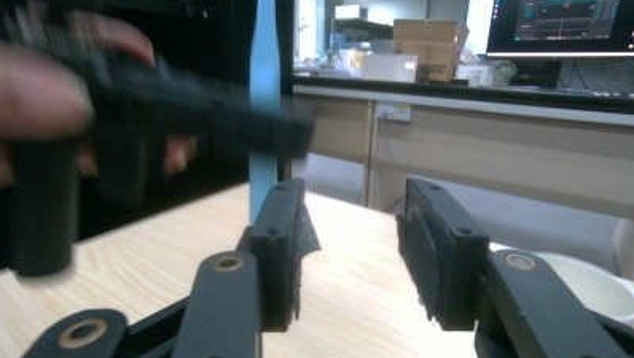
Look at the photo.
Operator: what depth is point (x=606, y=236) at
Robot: 166.6 cm, roughly.
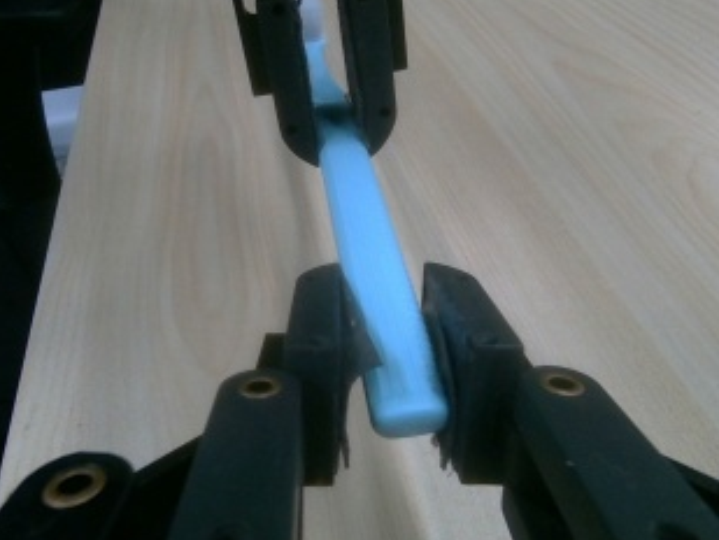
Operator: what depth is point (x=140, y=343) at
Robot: 15.9 cm, roughly.
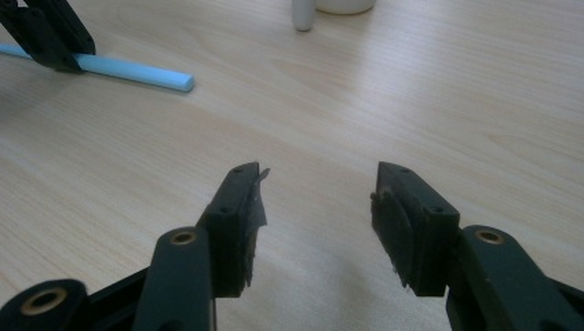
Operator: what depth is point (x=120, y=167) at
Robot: 15.5 cm, roughly.
